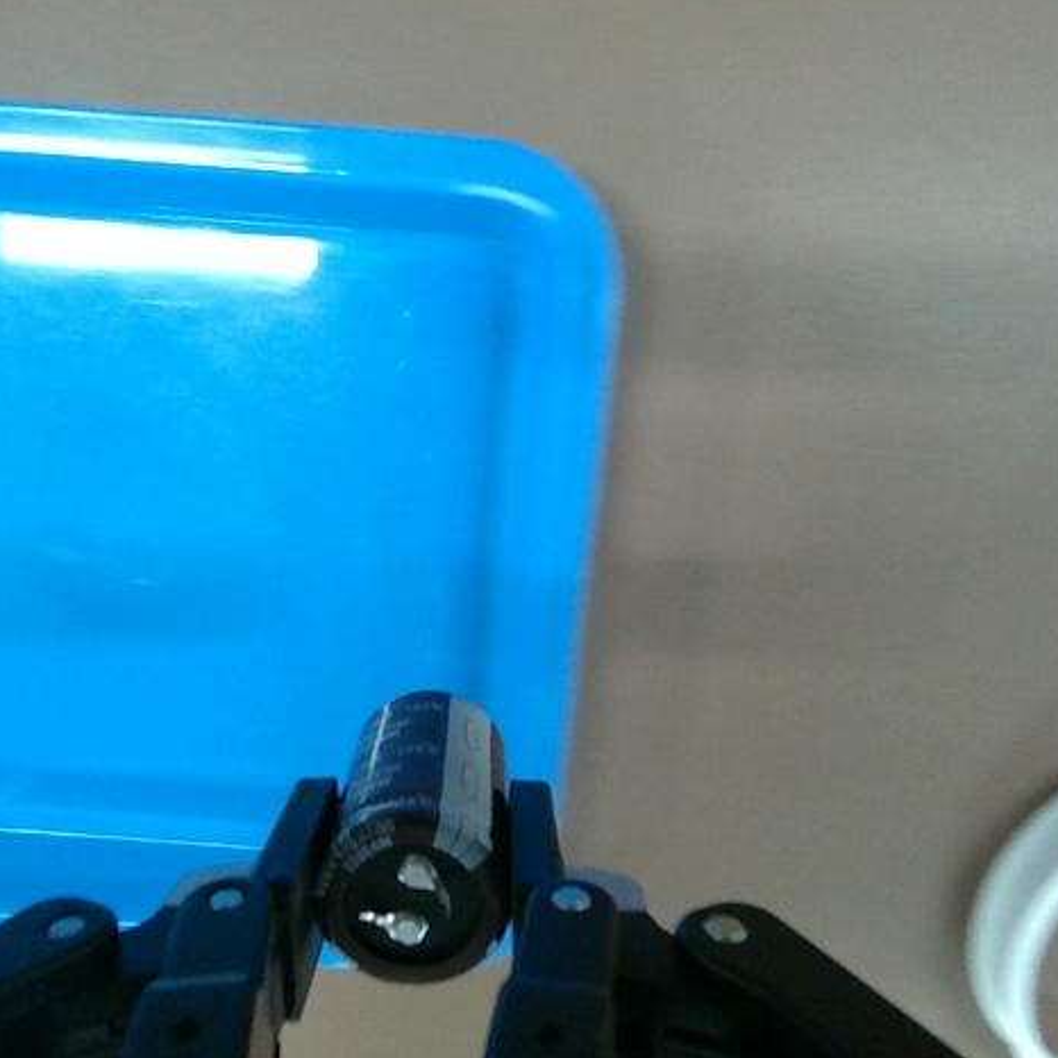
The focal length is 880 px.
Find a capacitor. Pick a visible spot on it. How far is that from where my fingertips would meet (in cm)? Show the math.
Where the fingertips would meet: at (419, 862), depth: about 16.4 cm
Capacitor: at (416, 838), depth: about 12.6 cm
Forward = object depth - fingertip depth = 12.6 - 16.4 = -3.8 cm
Right of the fingertips: about 0.2 cm
Down from the fingertips: about -1.8 cm
Distance = sqrt(forward^2 + right^2 + down^2) = sqrt((-3.8)^2 + 0.2^2 + (-1.8)^2) = 4.2 cm
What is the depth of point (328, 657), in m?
0.298
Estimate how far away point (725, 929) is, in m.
0.108
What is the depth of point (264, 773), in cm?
31.1
